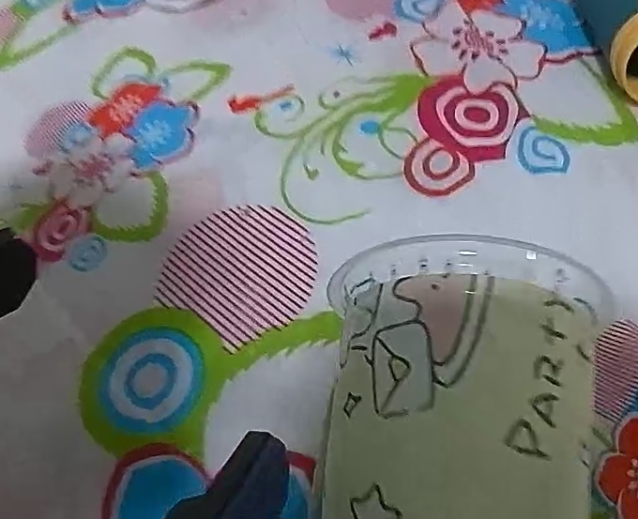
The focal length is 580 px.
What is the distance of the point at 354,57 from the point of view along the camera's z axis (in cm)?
27.2

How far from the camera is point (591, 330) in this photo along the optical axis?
0.124m

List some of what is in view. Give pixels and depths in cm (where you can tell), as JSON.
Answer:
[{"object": "flowered tablecloth", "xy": [384, 100], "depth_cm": 25.2}, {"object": "clear plastic cup", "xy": [463, 410]}]

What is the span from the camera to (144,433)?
7.06 inches

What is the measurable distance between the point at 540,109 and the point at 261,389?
173 mm

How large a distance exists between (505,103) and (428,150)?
4.8 cm

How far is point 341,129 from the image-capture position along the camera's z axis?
0.244 m

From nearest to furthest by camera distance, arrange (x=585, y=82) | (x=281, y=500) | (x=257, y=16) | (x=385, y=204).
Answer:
(x=281, y=500)
(x=385, y=204)
(x=585, y=82)
(x=257, y=16)

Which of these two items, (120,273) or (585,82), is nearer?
(120,273)

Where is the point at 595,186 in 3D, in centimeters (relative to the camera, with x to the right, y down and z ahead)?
(11.2, -3.2, 21.8)

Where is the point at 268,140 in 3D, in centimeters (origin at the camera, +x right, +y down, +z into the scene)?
(-2.3, -5.0, 24.5)

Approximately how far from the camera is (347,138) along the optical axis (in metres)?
0.241

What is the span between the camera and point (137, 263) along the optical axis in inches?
8.52

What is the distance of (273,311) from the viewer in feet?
0.654

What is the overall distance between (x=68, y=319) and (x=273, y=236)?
0.086 metres

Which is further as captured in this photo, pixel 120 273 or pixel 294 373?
pixel 120 273

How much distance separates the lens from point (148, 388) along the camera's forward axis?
18.8cm

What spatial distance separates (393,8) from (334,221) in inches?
5.82
